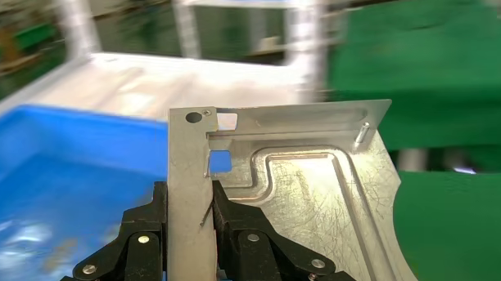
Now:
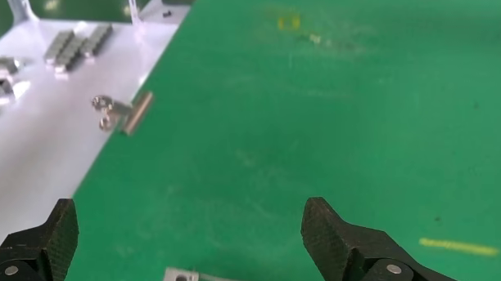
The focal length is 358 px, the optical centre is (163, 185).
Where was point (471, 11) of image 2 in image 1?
out of view
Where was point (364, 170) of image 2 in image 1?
out of view
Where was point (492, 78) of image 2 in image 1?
out of view
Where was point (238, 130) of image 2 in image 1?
out of view
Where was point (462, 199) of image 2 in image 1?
out of view
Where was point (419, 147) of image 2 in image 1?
out of view
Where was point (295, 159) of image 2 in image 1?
out of view
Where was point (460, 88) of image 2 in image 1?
out of view
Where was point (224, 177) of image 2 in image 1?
out of view
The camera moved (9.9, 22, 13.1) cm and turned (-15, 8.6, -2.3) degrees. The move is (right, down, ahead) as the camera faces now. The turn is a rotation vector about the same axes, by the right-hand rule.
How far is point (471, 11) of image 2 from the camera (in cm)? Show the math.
Same point in image 1: out of view, so can't triangulate
Depth ≈ 47.4 cm
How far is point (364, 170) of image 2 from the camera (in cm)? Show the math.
Same point in image 1: out of view, so can't triangulate
Depth ≈ 32.2 cm
